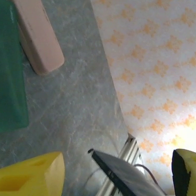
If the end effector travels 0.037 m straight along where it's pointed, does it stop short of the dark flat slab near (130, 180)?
Yes
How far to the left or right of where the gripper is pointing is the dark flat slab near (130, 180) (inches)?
0.5 right
